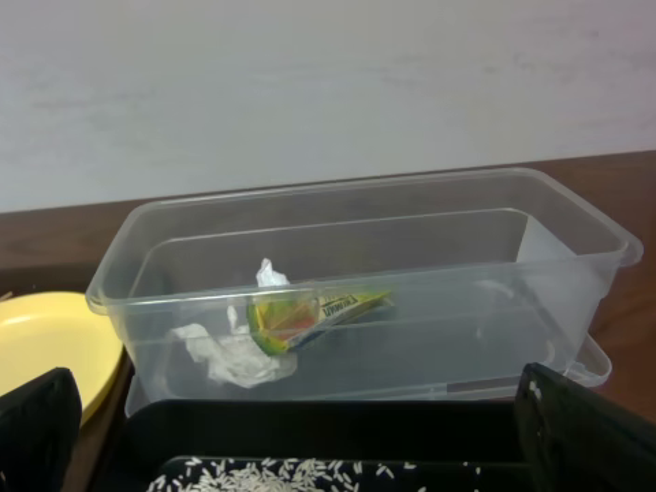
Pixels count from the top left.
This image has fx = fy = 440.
To reach the yellow plate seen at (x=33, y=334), the hand has to go left.
The approach-axis offset between the TCP and the yellow plate is 241 mm.
